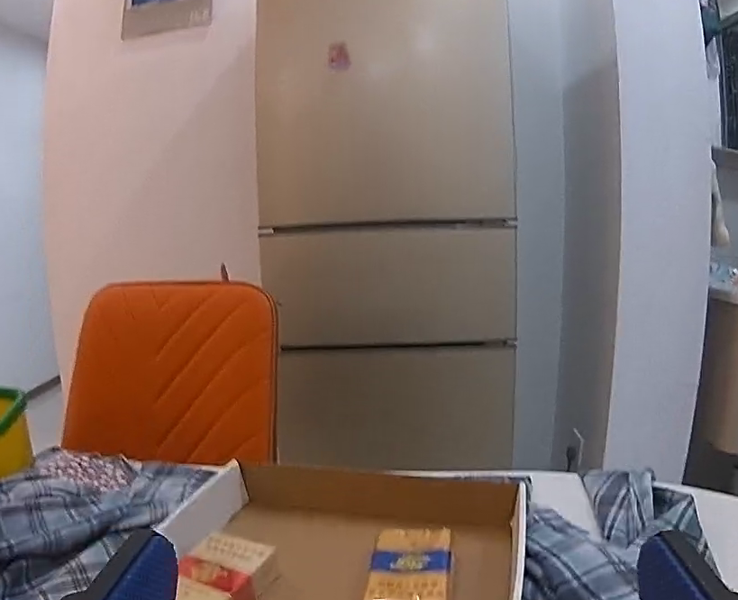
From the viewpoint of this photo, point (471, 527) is 393 millimetres away.
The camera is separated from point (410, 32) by 1029 millimetres.
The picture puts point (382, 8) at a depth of 1025 millimetres.
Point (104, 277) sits 1675 millimetres from the camera.
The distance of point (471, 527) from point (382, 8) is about 1001 millimetres.
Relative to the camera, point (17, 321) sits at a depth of 2903 millimetres.
